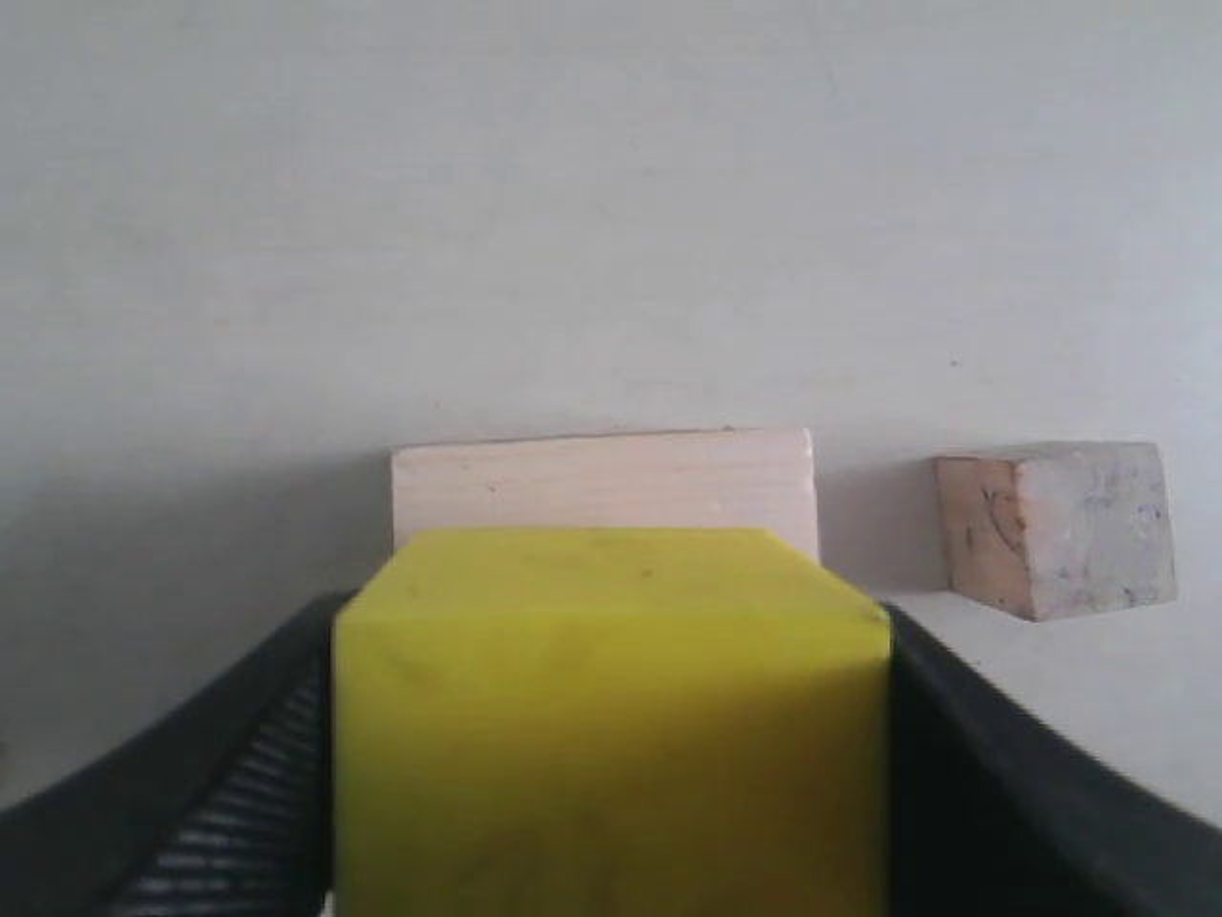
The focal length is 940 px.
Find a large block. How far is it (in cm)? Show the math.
Position in the image: (596, 721)
Edge pixels: (337, 723), (884, 723)
Apparent span = 884 - 337 = 547 px
True span ≈ 5.7 cm
Depth = focal length × true span / apparent span = 940 × 5.7 / 547 = 9.8 cm
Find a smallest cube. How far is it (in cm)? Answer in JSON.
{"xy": [1054, 526], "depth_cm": 22.7}
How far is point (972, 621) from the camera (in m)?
0.27
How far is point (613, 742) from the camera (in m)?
0.10
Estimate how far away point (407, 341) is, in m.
0.25
